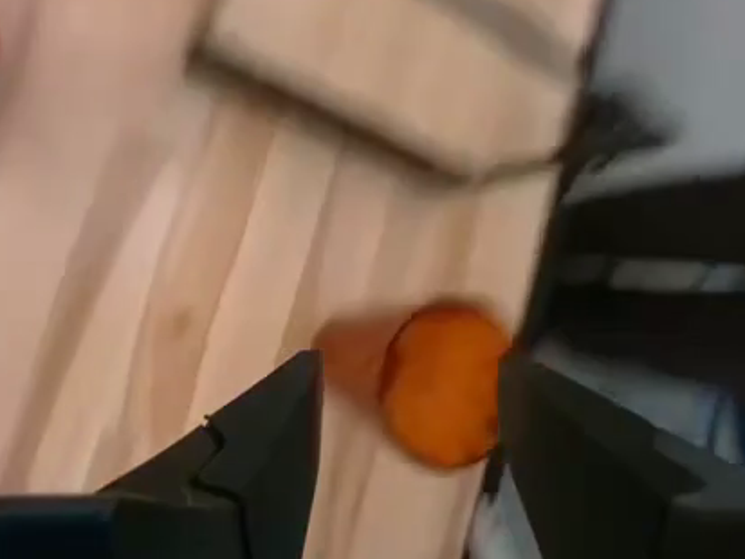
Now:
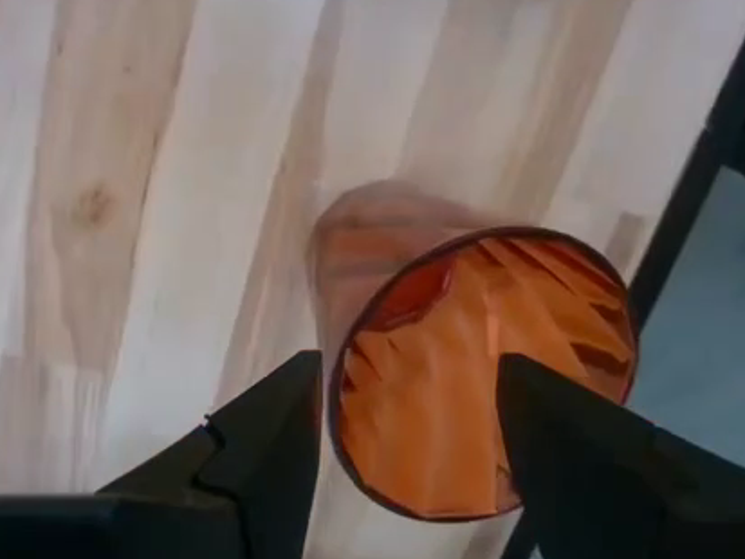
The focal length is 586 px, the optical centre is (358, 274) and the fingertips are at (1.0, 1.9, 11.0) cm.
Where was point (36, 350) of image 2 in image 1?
[127, 425]
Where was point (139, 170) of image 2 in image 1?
[211, 302]
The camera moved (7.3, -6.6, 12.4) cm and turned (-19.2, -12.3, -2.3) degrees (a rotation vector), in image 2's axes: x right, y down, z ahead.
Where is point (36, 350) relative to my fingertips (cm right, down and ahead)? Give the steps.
Same point in image 1: (127, 425)
Lens distortion: small
Corrected for the turn = (127, 425) rotated by (19.2, 12.3, 2.3) degrees = (266, 216)
Shift in x = 266 - 36 = 230 px
Pixels from centre = 266 - 358 = -92 px
Depth = (focal length · move right - pixels from centre · move ahead) / shift = (586 · 7.3 - (-92) · 12.4) / 230 = (4277.8 - (-1140.8)) / 230 = 5418.6 / 230 = 23.6 cm
Right of the camera = (x - centre x) · depth / focal length = (36 - 358) · 23.6 / 586 = -13.0 cm
Down from the camera = (y - centre y) · depth / focal length = (350 - 274) · 23.6 / 586 = 3.1 cm
From the fingertips = (right, down, depth) - fingertips = (-13.0, 3.1, 23.6) - (1.0, 1.9, 11.0) = (-14.0, 1.2, 12.6) cm
Would the fingertips close on that exact spot? no
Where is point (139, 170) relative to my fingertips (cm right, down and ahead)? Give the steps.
Same point in image 1: (211, 302)
Lens distortion: small
Corrected for the turn = (211, 302) rotated by (19.2, 12.3, 2.3) degrees = (341, 99)
Shift in x = 341 - 139 = 202 px
Pixels from centre = 341 - 358 = -17 px
Depth = (focal length · move right - pixels from centre · move ahead) / shift = (586 · 7.3 - (-17) · 12.4) / 202 = (4277.8 - (-210.8)) / 202 = 4488.6 / 202 = 22.2 cm
Right of the camera = (x - centre x) · depth / focal length = (139 - 358) · 22.2 / 586 = -8.3 cm
Down from the camera = (y - centre y) · depth / focal length = (170 - 274) · 22.2 / 586 = -3.9 cm
From the fingertips = (right, down, depth) - fingertips = (-8.3, -3.9, 22.2) - (1.0, 1.9, 11.0) = (-9.3, -5.8, 11.2) cm
Would the fingertips close on that exact spot? no
